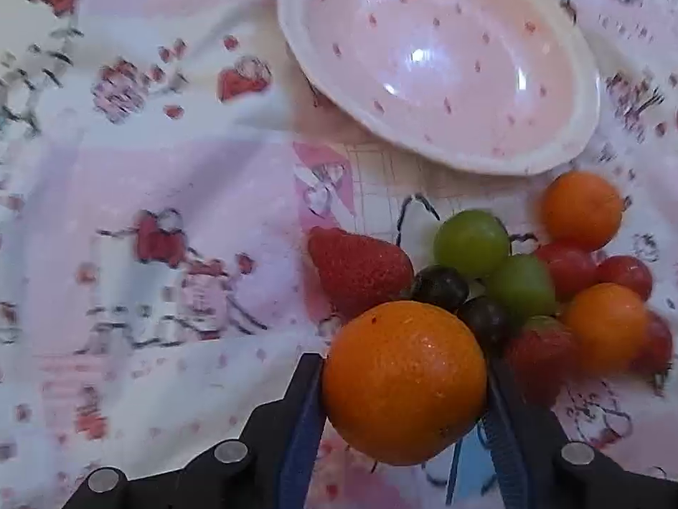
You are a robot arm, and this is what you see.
If the Hello Kitty cloth @ (86,160) were pushed directly away from the centre of the photo, which way would it move in the image, left or right?
left

Moving straight at a fixed speed, which of the big red strawberry @ (361,271) or the big round orange @ (405,371) would take the camera fewer seconds to touch?
the big round orange

If the camera were level and pointing due south, would the Hello Kitty cloth @ (86,160) be toward the east or west?
east

With depth measured from the camera, does `depth(the big red strawberry @ (361,271)) > depth(the big round orange @ (405,371))` hold?
yes

